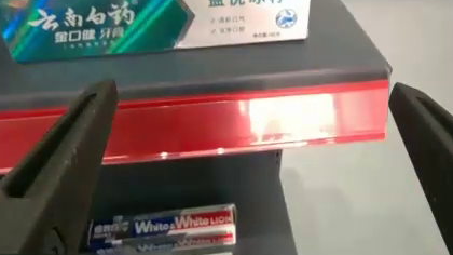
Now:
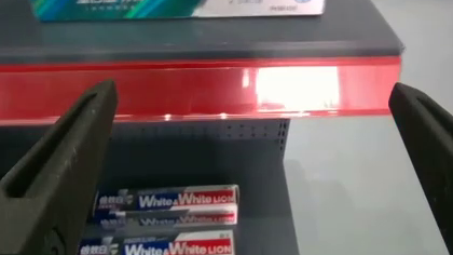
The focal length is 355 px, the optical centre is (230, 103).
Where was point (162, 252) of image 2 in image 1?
out of view
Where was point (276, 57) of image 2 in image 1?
[264, 89]
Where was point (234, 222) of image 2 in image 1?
[233, 242]
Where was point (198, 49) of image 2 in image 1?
[182, 84]
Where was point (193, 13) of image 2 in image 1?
[175, 45]
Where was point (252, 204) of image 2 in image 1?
[251, 223]
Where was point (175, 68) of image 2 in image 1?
[159, 106]
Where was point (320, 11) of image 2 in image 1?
[305, 35]
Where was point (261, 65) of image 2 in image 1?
[250, 97]
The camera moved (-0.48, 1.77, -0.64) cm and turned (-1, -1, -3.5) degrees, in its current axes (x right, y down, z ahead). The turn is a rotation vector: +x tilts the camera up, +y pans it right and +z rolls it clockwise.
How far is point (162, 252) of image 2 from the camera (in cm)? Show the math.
In image 1: out of view, so can't triangulate
Depth by eye ≈ 47.3 cm
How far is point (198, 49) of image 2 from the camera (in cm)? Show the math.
In image 1: (182, 84)
Lens distortion: small
Corrected for the turn = (182, 84) rotated by (1, 1, 3.5) degrees = (190, 75)
Disparity in y = 75 - 49 = 26 px
Pixels from centre = 75 - 103 = -28 px
Depth = (focal length × move down - pixels from centre × move ahead) / disparity = (355 × 1.77 - (-28) × (-0.64)) / 26 = (628.35 - 17.92) / 26 = 610.43 / 26 = 23.5 cm
